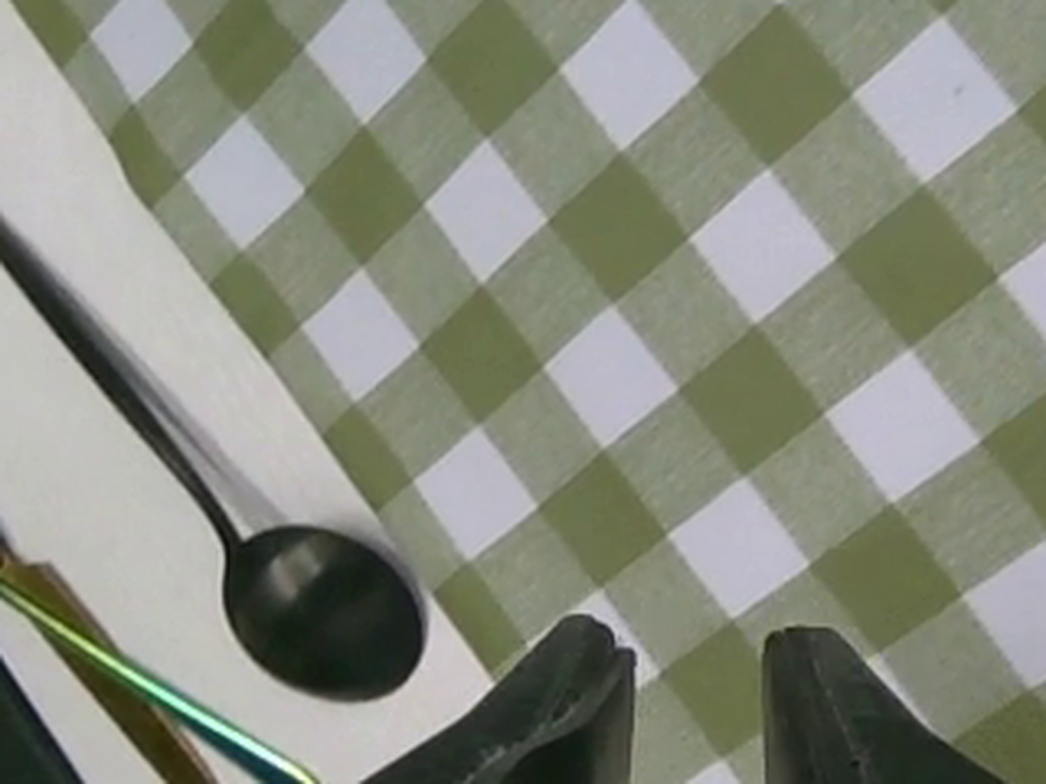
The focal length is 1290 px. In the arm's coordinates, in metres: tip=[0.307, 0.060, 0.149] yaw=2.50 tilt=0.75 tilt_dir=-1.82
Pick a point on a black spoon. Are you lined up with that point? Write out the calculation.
Black spoon: at (325, 612)
Where the gripper would land if lowered straight down: (919, 462)
Error right in the picture ≈ -0.146 m
Error up in the picture ≈ -0.047 m
Picture right, in the arm's axes = (cos(yaw), sin(yaw)) = (cos(2.50), sin(2.50)) = (-0.801, 0.598)
Picture up, in the arm's axes = (-sin(yaw), cos(yaw)) = (-0.598, -0.801)
Move = error right × picture right + error up × picture up = -0.146 × (-0.801, 0.598) + (-0.047) × (-0.598, -0.801) = (0.145, -0.050) m
Goal = tip + move = (0.307, 0.060) + (0.145, -0.050) = (0.452, 0.010) m
Distance to move = √(0.145² + (-0.050)²) = 0.153 m
Lined up (within 0.02 m)? 0.153 ≥ 0.02, so no
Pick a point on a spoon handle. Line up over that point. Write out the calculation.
Spoon handle: at (93, 351)
Where the gripper would land if lowered straight down: (919, 462)
Error right in the picture ≈ -0.224 m
Error up in the picture ≈ 0.016 m
Picture right, in the arm's axes = (cos(yaw), sin(yaw)) = (cos(2.50), sin(2.50)) = (-0.801, 0.598)
Picture up, in the arm's axes = (-sin(yaw), cos(yaw)) = (-0.598, -0.801)
Move = error right × picture right + error up × picture up = -0.224 × (-0.801, 0.598) + 0.016 × (-0.598, -0.801) = (0.170, -0.147) m
Goal = tip + move = (0.307, 0.060) + (0.170, -0.147) = (0.477, -0.087) m
Distance to move = √(0.170² + (-0.147)²) = 0.225 m
Lined up to begin with (within 0.02 m)? 0.225 ≥ 0.02, so no
